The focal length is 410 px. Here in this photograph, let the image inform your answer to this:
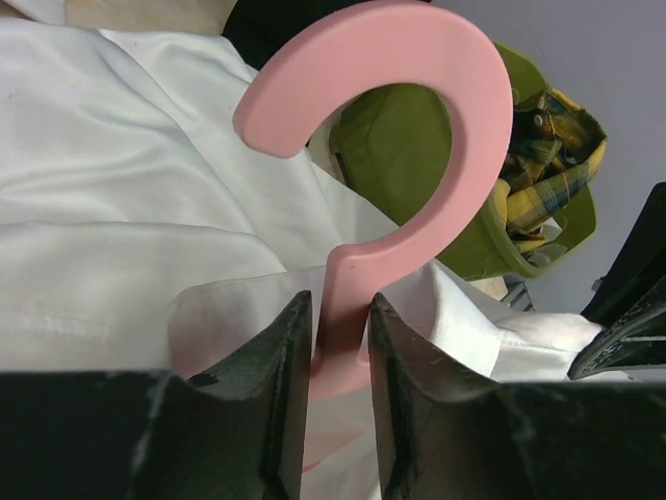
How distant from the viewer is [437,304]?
0.508 feet

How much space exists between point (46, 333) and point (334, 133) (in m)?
0.36

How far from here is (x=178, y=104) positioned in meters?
0.32

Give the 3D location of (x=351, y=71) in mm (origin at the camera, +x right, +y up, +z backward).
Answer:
(3, 37, -83)

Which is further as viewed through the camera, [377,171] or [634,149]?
[634,149]

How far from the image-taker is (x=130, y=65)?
0.30 m

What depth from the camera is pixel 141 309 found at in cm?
26.9

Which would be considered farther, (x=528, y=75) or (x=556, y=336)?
(x=528, y=75)

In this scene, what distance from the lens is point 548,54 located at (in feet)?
2.10

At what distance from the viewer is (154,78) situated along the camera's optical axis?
31.8cm

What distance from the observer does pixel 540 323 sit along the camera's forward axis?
205 millimetres

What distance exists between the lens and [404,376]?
0.250ft

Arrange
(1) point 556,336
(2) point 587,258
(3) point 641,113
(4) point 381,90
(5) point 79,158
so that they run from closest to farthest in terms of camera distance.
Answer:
(1) point 556,336, (5) point 79,158, (4) point 381,90, (3) point 641,113, (2) point 587,258

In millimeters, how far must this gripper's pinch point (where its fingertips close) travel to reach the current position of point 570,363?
159

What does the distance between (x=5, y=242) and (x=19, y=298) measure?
1.29 inches

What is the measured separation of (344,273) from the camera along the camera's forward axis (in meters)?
0.12

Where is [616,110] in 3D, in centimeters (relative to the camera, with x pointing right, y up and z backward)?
(41.9, 21.0, -60.6)

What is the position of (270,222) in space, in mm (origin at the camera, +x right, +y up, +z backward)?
(-60, 25, -356)

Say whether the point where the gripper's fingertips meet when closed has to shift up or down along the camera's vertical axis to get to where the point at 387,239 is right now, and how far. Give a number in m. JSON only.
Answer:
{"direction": "up", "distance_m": 0.023}

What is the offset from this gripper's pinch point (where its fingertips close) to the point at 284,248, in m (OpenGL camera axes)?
(-0.048, 0.021, -0.211)

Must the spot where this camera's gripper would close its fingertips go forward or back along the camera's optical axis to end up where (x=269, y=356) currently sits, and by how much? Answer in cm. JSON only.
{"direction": "back", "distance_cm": 6.1}

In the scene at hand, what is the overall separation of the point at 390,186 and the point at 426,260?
1.043ft

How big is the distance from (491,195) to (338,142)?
199mm

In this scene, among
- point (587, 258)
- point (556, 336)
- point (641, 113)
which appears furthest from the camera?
point (587, 258)

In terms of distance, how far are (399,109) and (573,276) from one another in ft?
1.62

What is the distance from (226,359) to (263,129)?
0.162 ft
